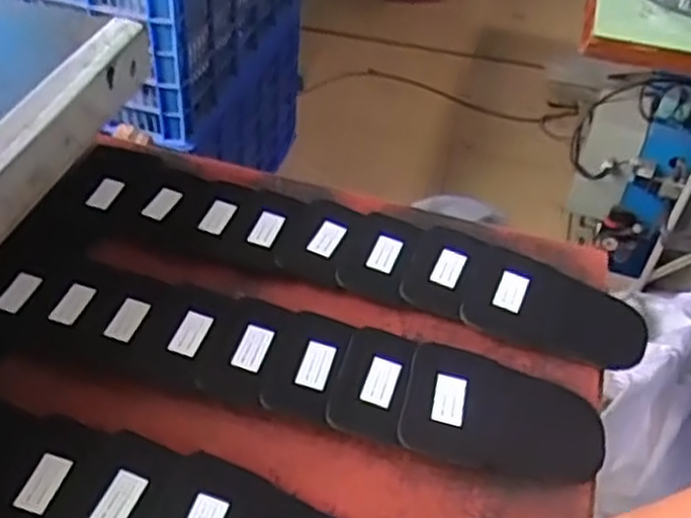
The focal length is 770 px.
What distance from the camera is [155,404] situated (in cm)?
53.6

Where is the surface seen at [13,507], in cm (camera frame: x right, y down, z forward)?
(-20.9, 15.7, 47.5)

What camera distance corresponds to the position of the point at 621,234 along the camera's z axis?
1661mm

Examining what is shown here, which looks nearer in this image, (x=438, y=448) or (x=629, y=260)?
(x=438, y=448)

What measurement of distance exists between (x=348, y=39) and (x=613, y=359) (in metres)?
2.035

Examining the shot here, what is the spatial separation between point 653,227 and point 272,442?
1303 millimetres

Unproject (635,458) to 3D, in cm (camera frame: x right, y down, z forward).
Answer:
(42.0, 29.0, 114.4)

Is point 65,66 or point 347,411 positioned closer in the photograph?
point 347,411

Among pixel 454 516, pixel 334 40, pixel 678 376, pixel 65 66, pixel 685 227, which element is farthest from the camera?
pixel 334 40

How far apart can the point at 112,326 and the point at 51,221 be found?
13.8 cm

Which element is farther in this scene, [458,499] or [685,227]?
[685,227]

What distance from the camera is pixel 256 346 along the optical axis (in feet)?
1.875

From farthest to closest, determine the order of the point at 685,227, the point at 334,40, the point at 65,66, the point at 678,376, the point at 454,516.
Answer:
the point at 334,40, the point at 685,227, the point at 678,376, the point at 65,66, the point at 454,516

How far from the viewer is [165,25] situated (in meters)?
1.223

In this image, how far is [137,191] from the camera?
2.272 ft

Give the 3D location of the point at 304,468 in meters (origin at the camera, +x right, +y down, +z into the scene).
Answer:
(-0.028, 0.142, 0.519)

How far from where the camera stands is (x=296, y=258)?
0.640 m

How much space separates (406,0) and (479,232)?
6.611 feet

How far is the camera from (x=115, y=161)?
72.3 cm

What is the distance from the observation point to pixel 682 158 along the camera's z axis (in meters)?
1.558

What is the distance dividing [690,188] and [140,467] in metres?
1.306

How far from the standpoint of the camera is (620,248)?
5.490 ft

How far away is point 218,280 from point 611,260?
1254 mm
